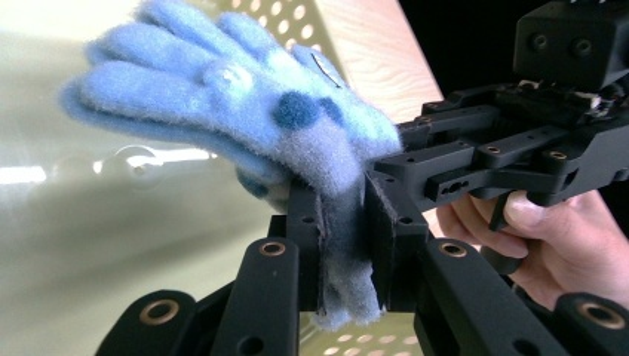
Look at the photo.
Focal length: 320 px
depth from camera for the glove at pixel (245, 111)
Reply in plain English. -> The camera sees the glove at pixel (245, 111) at a depth of 3.2 inches.
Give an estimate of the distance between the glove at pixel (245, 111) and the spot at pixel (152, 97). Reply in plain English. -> Between the glove at pixel (245, 111) and the spot at pixel (152, 97), the distance is 0.9 inches.
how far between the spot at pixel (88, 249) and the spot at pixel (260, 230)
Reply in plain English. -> The distance separating the spot at pixel (88, 249) and the spot at pixel (260, 230) is roughly 3.8 inches.
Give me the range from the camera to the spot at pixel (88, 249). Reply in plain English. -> The estimated depth of the spot at pixel (88, 249) from the camera is 5.7 inches.
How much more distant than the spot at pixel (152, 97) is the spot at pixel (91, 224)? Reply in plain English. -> Compared with the spot at pixel (152, 97), the spot at pixel (91, 224) is farther from the lens by 2.8 inches.
